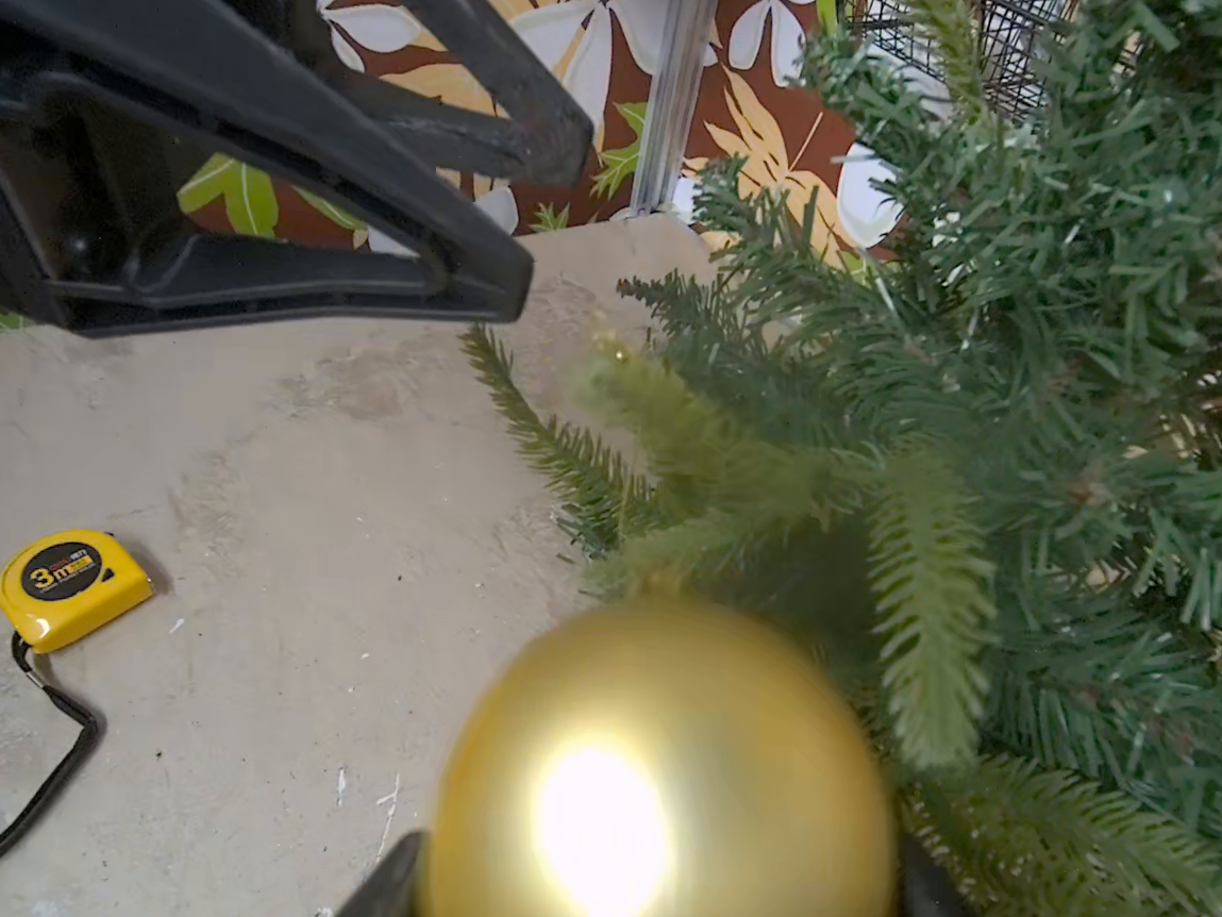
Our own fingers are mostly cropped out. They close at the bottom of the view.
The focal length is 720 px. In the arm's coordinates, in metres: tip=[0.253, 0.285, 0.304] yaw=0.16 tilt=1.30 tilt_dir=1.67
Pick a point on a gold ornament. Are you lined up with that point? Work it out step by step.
Gold ornament: at (660, 876)
Going straight down, the gripper lands at: (657, 873)
Error right in the picture ≈ -0.003 m
Error up in the picture ≈ -0.009 m
Picture right, in the arm's axes = (cos(yaw), sin(yaw)) = (cos(0.16), sin(0.16)) = (0.987, 0.159)
Picture up, in the arm's axes = (-sin(yaw), cos(yaw)) = (-0.159, 0.987)
Move = error right * picture right + error up * picture up = -0.003 * (0.987, 0.159) + (-0.009) * (-0.159, 0.987) = (-0.002, -0.009) m
New position = tip + move = (0.253, 0.285) + (-0.002, -0.009) = (0.251, 0.276) m
Length of the move = sqrt((-0.002)^2 + (-0.009)^2) = 0.009 m
Lined up (within 0.02 m)? 0.009 < 0.02, so yes
